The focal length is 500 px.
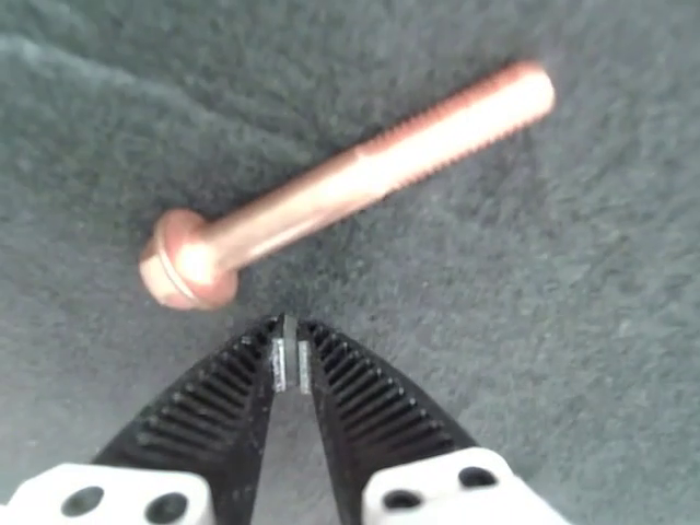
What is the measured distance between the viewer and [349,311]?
0.550 ft

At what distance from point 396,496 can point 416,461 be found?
0.035 feet

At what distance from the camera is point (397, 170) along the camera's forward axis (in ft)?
0.413

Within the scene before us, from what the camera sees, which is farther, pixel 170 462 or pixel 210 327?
pixel 210 327

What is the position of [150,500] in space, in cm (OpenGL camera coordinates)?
(-2.6, -3.3, -6.7)

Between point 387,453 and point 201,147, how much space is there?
93 mm

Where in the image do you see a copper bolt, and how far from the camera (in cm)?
(329, 197), 12.9 cm

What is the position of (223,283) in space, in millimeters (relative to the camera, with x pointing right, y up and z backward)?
(-33, -8, -141)

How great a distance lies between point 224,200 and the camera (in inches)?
5.66

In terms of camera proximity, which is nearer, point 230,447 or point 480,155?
point 230,447

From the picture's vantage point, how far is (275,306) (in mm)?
166

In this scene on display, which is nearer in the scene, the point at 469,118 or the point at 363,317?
the point at 469,118

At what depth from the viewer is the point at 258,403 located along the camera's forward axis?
0.102 metres

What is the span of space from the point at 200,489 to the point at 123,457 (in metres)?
0.018

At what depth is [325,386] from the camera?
10.4 centimetres

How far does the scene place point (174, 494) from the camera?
0.069 metres

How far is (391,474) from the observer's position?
76 mm

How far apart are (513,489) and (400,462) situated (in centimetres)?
1.8
